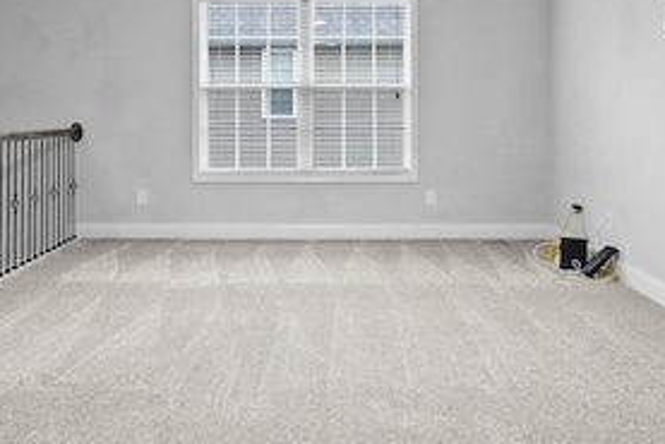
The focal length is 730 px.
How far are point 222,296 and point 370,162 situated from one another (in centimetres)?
231

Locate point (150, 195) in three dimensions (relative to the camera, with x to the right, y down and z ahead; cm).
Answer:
(-156, -24, 621)

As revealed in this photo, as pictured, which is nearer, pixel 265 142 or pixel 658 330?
pixel 658 330

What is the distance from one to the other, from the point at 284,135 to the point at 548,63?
2.31 meters

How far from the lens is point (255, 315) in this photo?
159 inches

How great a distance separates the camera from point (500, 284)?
4.81 metres

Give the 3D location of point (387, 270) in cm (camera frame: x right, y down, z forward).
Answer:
(37, 31, 522)

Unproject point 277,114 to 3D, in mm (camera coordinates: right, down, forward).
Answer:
(-483, -940, 6212)

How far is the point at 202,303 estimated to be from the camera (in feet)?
14.0

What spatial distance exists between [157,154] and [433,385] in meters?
3.78

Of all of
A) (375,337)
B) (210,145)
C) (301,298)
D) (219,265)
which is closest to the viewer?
(375,337)

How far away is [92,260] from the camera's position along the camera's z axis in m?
5.38

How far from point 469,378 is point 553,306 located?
1.34 meters

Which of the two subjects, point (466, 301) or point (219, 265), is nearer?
point (466, 301)

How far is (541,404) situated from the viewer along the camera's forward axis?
9.66 feet

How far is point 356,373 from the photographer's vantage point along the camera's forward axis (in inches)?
127

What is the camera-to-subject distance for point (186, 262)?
5327 millimetres

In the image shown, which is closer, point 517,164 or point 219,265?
point 219,265

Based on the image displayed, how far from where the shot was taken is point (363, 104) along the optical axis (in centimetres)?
621

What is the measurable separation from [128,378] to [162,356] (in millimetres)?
281

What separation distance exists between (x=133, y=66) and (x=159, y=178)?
3.24 feet

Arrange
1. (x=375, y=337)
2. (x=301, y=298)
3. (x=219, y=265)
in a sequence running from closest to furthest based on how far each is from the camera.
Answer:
(x=375, y=337), (x=301, y=298), (x=219, y=265)

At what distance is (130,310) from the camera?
4125mm
